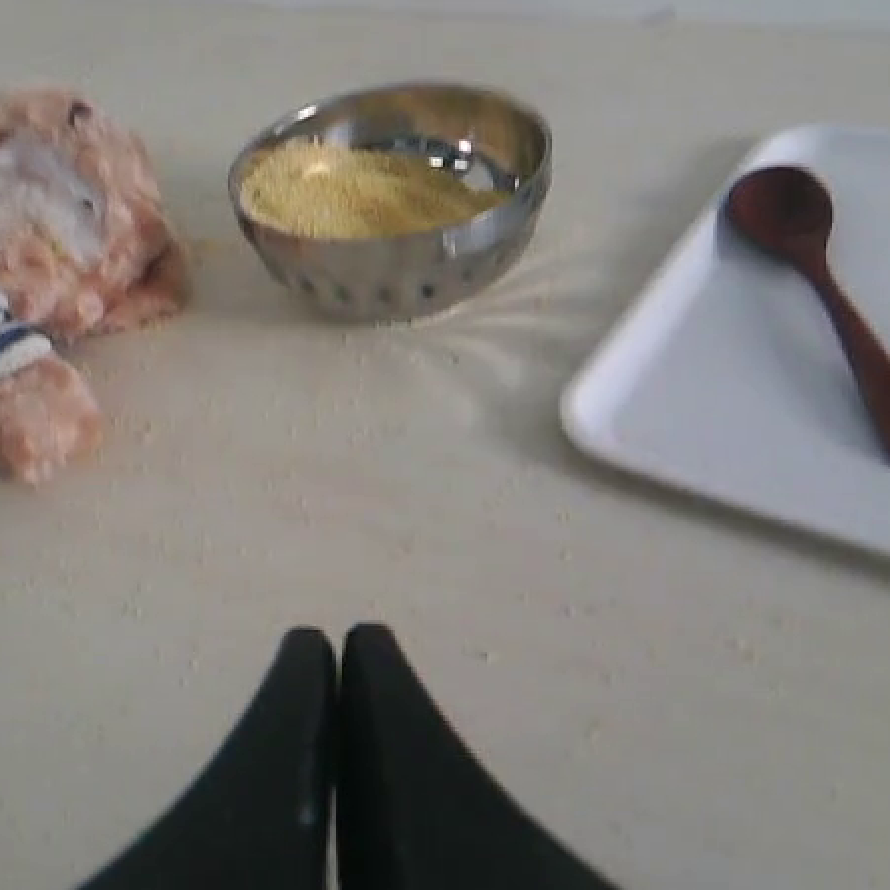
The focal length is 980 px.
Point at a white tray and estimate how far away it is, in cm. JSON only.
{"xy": [716, 392], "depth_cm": 37.3}
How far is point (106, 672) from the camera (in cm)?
32.4
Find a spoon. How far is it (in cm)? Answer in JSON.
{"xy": [777, 203], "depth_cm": 43.4}
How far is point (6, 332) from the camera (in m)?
0.41
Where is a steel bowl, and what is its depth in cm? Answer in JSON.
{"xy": [473, 134], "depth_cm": 45.0}
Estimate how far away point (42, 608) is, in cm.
34.9
